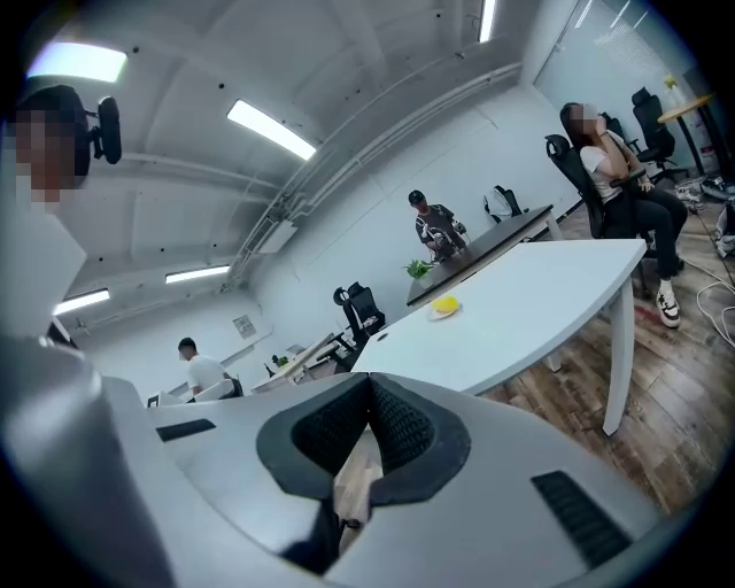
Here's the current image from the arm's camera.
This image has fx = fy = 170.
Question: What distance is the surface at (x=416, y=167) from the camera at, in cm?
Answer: About 268.3 cm from the camera.

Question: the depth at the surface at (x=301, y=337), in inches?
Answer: I'd estimate 167.6 in.

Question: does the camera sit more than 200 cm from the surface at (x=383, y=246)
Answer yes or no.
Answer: Yes.

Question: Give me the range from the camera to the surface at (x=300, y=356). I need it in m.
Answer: The surface at (x=300, y=356) sits about 2.106 m away.

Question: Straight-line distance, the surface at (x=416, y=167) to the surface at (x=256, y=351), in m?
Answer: They're about 5.466 m apart.

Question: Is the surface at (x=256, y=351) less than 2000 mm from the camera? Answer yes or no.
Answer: No.

